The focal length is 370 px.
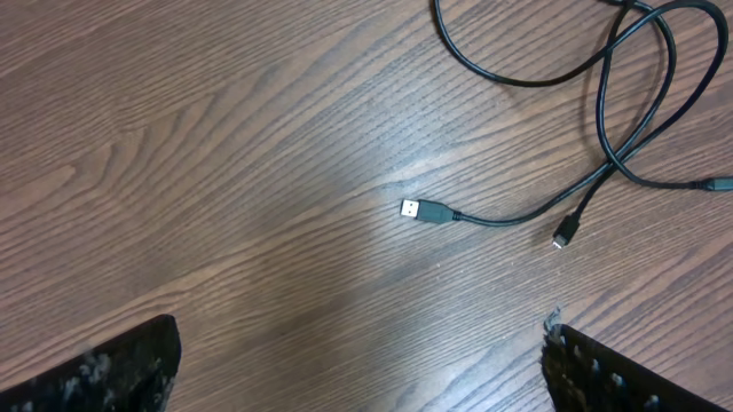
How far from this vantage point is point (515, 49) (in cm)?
29.9

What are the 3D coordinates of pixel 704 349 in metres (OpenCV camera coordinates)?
(0.277, 0.117, 0.303)

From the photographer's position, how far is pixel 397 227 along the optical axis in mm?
302

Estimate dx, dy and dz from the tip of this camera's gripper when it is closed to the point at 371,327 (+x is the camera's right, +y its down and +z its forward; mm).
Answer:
(4, 65, 209)

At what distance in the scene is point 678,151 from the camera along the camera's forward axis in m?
0.300

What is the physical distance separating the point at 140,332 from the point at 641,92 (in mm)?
370

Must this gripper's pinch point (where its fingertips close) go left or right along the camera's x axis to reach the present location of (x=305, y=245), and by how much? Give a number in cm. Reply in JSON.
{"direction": "left", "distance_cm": 5.0}

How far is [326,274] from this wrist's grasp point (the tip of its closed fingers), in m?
0.211

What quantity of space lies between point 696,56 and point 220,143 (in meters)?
0.392

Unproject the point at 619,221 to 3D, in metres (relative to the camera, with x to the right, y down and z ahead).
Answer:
(0.205, 0.012, 0.301)

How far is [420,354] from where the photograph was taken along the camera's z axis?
30.4 centimetres

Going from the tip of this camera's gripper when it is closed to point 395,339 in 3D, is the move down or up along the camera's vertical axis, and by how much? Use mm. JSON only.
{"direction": "down", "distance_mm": 75}

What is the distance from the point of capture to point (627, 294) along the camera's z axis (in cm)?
30.2

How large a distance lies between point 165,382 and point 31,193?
1.040ft

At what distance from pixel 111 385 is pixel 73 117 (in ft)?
1.049

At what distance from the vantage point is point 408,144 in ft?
0.987

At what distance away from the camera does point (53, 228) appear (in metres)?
0.303

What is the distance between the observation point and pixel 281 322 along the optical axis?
304 millimetres

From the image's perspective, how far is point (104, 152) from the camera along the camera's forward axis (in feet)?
0.991

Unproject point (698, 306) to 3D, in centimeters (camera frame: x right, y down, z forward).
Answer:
(27.1, 8.1, 30.2)

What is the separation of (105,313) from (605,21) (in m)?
0.473

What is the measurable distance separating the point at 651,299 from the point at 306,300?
0.928ft
